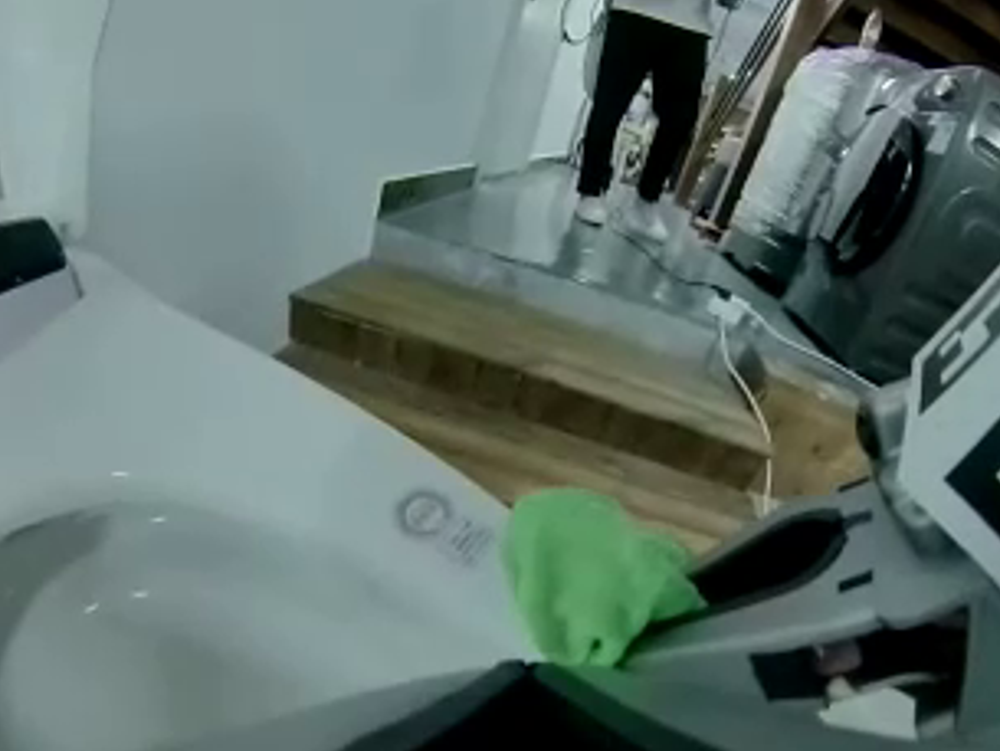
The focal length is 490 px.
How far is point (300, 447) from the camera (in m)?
0.241
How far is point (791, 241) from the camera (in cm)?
174.8
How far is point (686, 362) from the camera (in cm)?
115.1
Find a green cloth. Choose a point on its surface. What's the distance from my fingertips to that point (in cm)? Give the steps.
Where the fingertips would meet: pixel (550, 648), depth ~ 11.0 cm
Green cloth: pixel (591, 575), depth ~ 16.7 cm
Forward = object depth - fingertip depth = 16.7 - 11.0 = 5.7 cm
Right of the fingertips ~ 1.8 cm
Down from the fingertips ~ 0.1 cm
Total distance = sqrt(forward**2 + right**2 + down**2) = sqrt(5.7**2 + 1.8**2 + 0.1**2) = 6.0 cm
